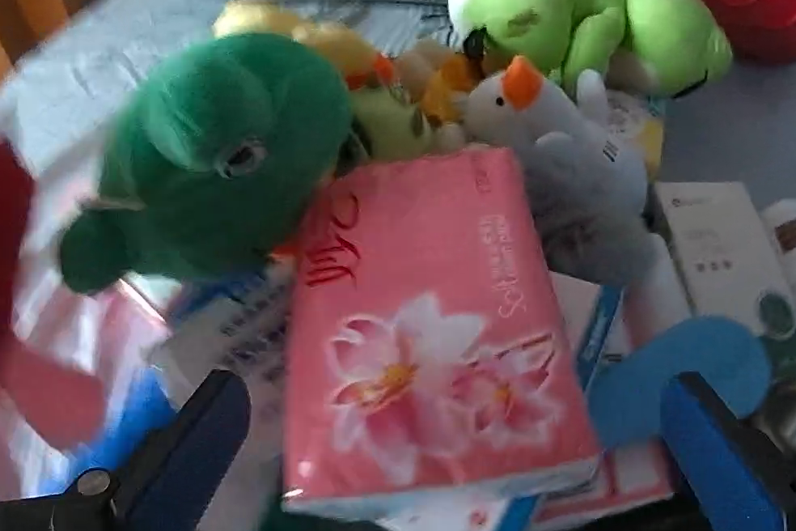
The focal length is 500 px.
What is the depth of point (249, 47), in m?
0.135
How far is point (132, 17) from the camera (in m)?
0.413
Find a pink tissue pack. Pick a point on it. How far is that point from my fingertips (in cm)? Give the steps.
Where the fingertips would meet: at (460, 364), depth: about 12.9 cm
Pink tissue pack: at (427, 354), depth: about 11.7 cm
Forward = object depth - fingertip depth = 11.7 - 12.9 = -1.2 cm
Right of the fingertips: about -0.8 cm
Down from the fingertips: about -0.6 cm
Total distance = sqrt(forward^2 + right^2 + down^2) = sqrt((-1.2)^2 + (-0.8)^2 + (-0.6)^2) = 1.6 cm
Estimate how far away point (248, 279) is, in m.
0.157
